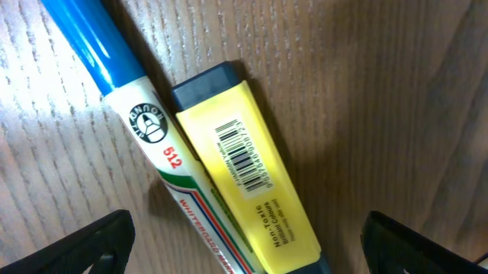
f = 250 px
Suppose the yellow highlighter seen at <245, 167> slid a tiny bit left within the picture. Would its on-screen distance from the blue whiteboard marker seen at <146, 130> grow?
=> No.
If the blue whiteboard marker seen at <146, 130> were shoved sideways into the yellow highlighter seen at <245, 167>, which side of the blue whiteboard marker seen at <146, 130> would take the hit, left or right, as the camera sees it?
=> Right.
